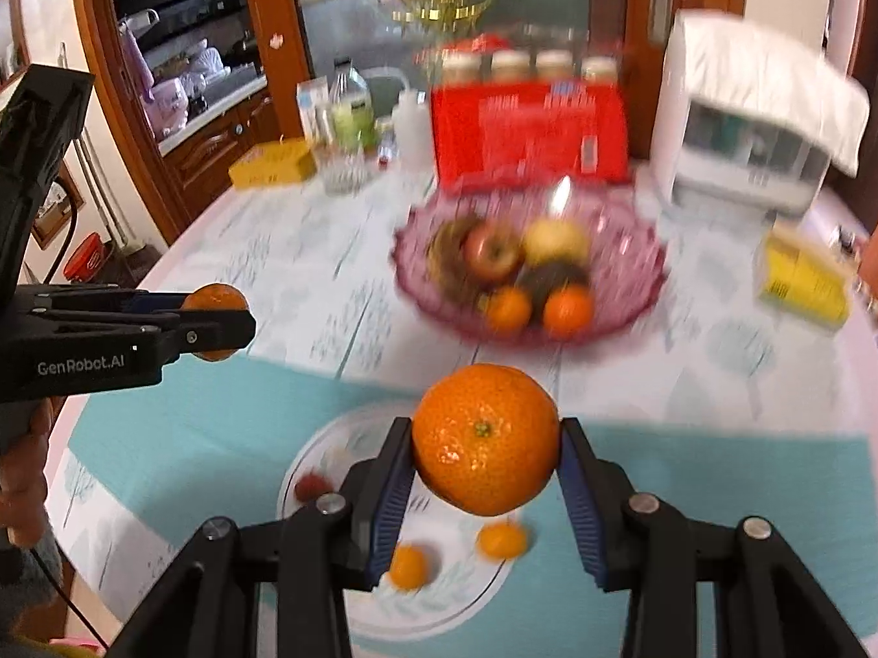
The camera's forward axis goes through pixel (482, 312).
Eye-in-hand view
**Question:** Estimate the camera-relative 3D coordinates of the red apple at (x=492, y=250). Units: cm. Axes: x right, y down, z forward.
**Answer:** 0.8, -7.4, 39.5

